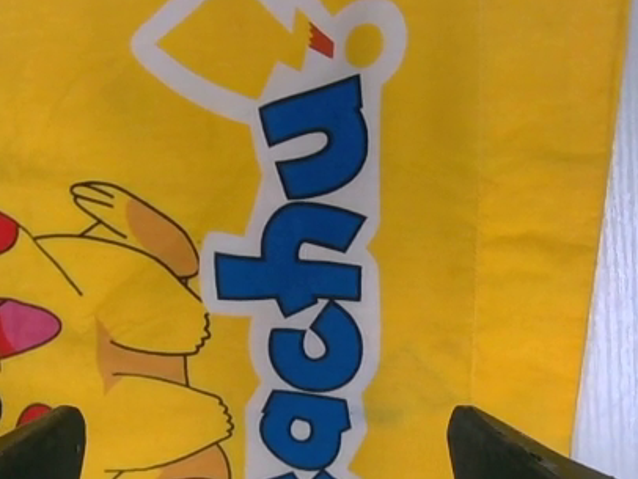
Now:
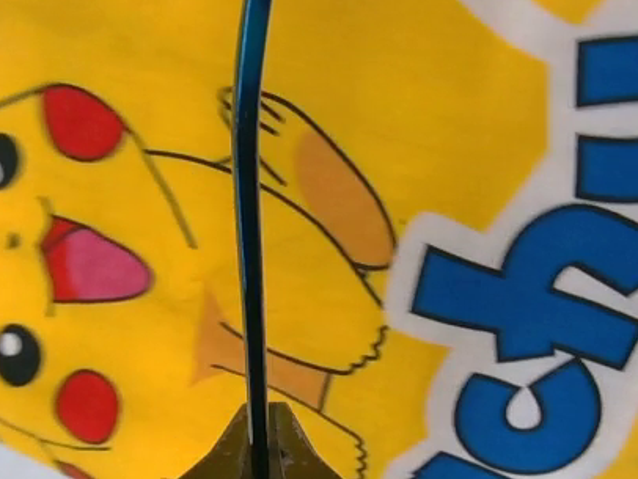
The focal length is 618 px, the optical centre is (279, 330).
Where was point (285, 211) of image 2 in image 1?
[130, 254]
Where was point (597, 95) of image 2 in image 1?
[278, 136]
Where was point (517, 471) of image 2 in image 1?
[326, 389]
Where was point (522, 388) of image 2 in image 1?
[306, 330]
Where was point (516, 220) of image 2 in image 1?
[260, 223]
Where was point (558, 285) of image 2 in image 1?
[301, 256]
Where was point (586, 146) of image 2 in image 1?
[282, 167]
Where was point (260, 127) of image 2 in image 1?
[100, 204]
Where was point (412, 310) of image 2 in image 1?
[219, 297]
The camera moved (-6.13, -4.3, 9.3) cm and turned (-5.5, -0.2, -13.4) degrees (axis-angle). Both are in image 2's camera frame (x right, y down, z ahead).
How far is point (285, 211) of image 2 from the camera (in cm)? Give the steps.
Match in image 1: (130, 254)
Lens distortion: small
Corrected for the turn = (130, 254) rotated by (5.5, 0.2, 13.4) degrees = (158, 160)
Shift in x = 158 - 285 = -127 px
Pixels from centre = 158 - 279 = -121 px
Depth = (focal length * move right - pixels from centre * move ahead) / shift = (618 * (-6.13) - (-121) * 9.3) / (-127) = (-3788.34 - (-1125.3)) / (-127) = -2663.04 / (-127) = 21.0 cm
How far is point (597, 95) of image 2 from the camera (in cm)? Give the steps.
Match in image 1: (278, 136)
Lens distortion: small
Corrected for the turn = (278, 136) rotated by (5.5, 0.2, 13.4) degrees = (334, 75)
Shift in x = 334 - 597 = -263 px
Pixels from centre = 334 - 279 = 55 px
Depth = (focal length * move right - pixels from centre * move ahead) / shift = (618 * (-6.13) - 55 * 9.3) / (-263) = (-3788.34 - 511.5) / (-263) = -4299.84 / (-263) = 16.3 cm
